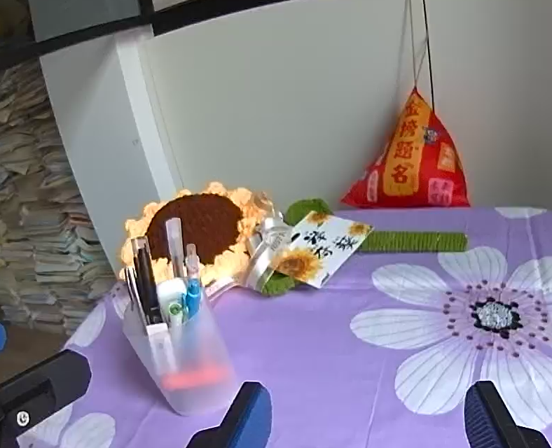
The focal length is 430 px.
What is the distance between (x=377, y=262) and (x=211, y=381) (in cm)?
23.4

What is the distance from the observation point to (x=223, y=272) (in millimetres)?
485

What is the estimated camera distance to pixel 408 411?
11.48 inches

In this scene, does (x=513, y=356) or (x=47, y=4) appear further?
(x=47, y=4)

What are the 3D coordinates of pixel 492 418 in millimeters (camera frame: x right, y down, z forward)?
(49, 45, 83)

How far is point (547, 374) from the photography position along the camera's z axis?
0.278 m

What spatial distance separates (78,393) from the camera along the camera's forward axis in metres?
0.147

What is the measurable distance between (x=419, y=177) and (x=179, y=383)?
433 millimetres

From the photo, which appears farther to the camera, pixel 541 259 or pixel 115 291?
pixel 115 291

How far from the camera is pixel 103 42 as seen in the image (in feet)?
2.434

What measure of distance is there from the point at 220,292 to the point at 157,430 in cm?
17.3

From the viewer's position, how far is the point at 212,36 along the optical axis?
74.4 cm

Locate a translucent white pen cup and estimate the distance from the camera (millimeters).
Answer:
[192, 360], 315 millimeters

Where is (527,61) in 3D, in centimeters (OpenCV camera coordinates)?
(38.9, -28.2, 58.4)

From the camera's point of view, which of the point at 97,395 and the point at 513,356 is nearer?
the point at 513,356

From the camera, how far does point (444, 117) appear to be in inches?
26.82

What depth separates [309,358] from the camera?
369mm

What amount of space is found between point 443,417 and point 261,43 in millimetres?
662
